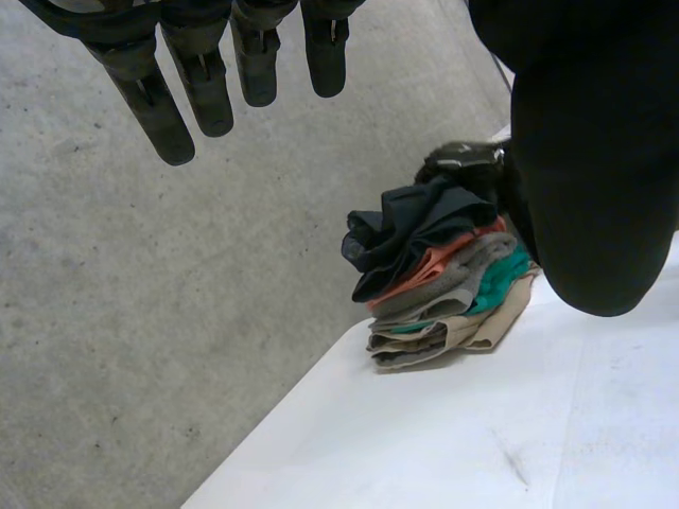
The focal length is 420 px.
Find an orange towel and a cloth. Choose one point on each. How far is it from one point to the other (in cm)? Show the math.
Orange towel: pixel (435, 260), depth ≈ 54.2 cm
Cloth: pixel (501, 275), depth ≈ 59.0 cm
Offset across the image ≈ 10.7 cm
Depth offset = 59.0 − 54.2 = 4.8 cm
Distance = √(offset across the image² + depth offset²) = √(10.7² + 4.8²) = 11.7 cm
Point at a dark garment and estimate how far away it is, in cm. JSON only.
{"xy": [422, 216], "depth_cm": 56.3}
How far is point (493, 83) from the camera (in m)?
2.266
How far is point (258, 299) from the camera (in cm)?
83.4
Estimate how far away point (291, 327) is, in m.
0.867
